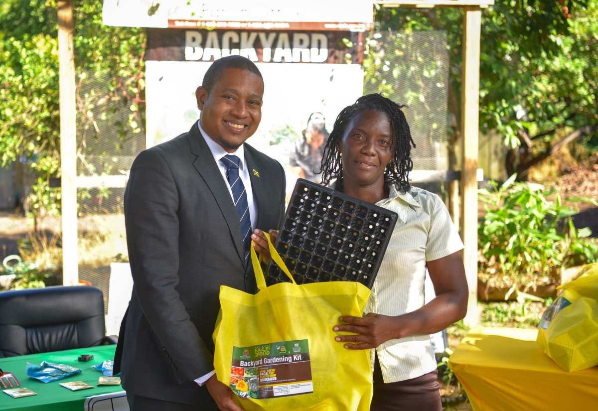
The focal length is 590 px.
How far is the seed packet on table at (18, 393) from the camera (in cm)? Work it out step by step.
Edge pixels: (3, 390), (37, 394)
True span: about 16.8 cm
Span in the image = sqrt((37 - 3)^2 + (394 - 390)^2) = 34 px
Depth = focal length * true span / span in the image = 590 * 16.8 / 34 = 291.5 cm
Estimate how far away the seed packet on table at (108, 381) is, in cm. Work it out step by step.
Edge pixels: (98, 381), (120, 380)
True span: about 11.8 cm
Span in the image = sqrt((120 - 98)^2 + (381 - 380)^2) = 22 px
Depth = focal length * true span / span in the image = 590 * 11.8 / 22 = 316.5 cm
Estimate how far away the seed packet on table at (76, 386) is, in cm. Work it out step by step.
Edge pixels: (59, 384), (93, 387)
True span: about 17.5 cm
Span in the image = sqrt((93 - 59)^2 + (387 - 384)^2) = 34 px
Depth = focal length * true span / span in the image = 590 * 17.5 / 34 = 303.7 cm
